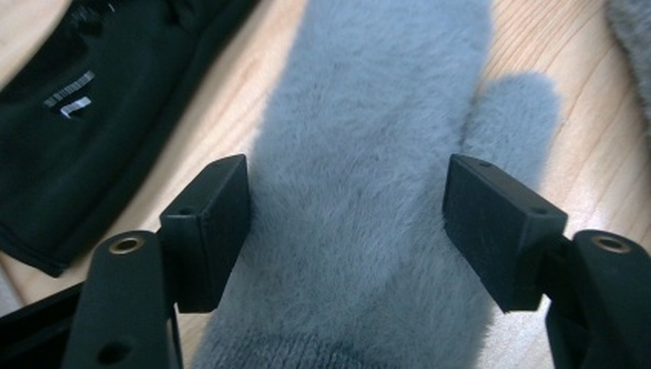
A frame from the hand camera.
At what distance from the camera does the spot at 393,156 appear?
12.0 centimeters.

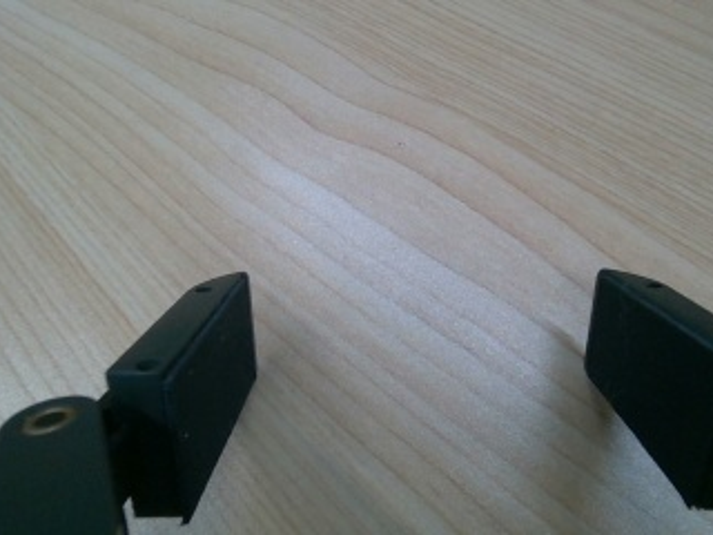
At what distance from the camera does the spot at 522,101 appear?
14.3 centimeters.

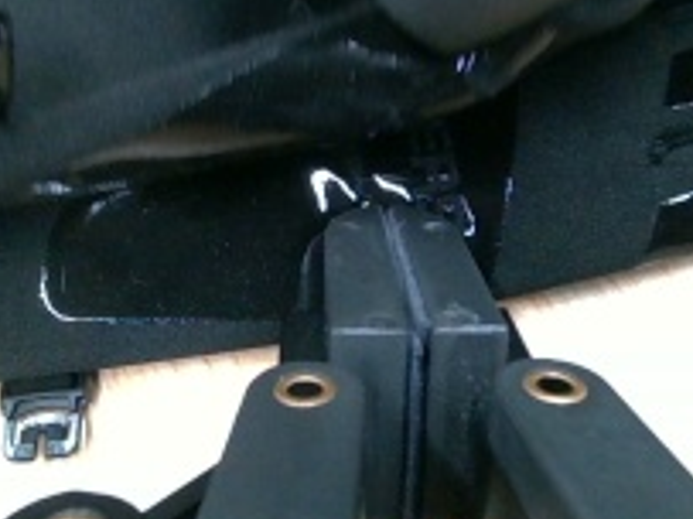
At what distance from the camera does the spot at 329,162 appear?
10.4 centimeters.

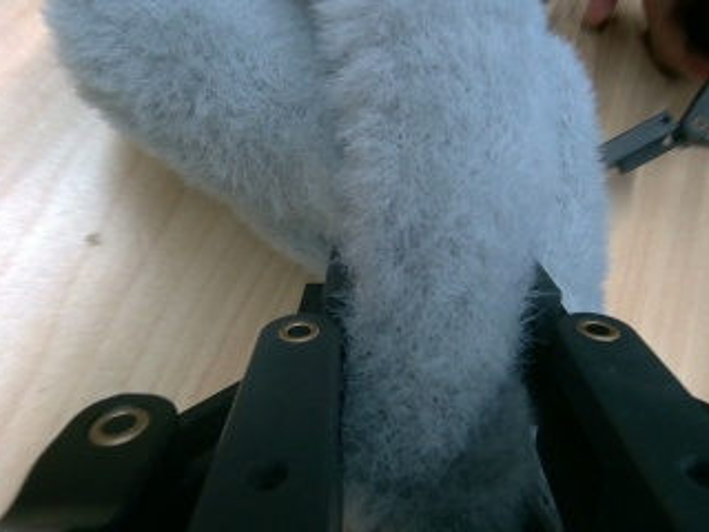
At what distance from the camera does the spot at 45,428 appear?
12.3 centimeters.

